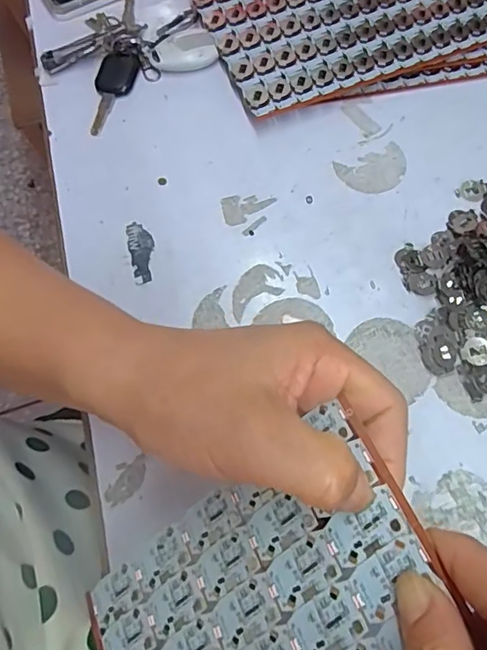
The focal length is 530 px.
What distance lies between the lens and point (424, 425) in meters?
0.315

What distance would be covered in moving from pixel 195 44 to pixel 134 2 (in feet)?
0.305

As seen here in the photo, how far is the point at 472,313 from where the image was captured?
32.2 centimetres

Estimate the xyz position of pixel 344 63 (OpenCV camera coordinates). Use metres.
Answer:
(0.079, -0.206, 0.376)

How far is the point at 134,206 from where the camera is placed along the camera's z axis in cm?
37.4

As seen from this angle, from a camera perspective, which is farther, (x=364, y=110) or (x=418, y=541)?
(x=364, y=110)

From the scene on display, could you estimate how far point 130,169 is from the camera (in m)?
0.383

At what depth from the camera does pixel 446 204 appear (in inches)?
13.91

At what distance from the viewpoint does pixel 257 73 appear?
0.382m

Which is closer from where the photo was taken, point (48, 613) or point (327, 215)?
point (48, 613)

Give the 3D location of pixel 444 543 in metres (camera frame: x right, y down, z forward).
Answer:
(0.069, 0.071, 0.189)

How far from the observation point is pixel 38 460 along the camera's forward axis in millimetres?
392

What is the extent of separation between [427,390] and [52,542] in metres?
0.230

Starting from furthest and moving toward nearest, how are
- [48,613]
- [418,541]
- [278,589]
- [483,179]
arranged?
[483,179]
[48,613]
[278,589]
[418,541]

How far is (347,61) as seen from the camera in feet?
1.239

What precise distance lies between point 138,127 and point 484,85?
11.00 inches

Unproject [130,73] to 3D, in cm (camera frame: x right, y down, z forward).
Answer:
(-8.9, -20.3, 40.6)

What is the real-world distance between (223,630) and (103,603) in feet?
0.220

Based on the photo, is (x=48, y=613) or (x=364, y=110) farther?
(x=364, y=110)

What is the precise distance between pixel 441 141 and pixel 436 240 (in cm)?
8.9

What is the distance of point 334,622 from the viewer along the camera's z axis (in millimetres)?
209

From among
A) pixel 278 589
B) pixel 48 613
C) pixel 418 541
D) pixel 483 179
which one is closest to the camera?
pixel 418 541

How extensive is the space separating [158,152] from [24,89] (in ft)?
1.896
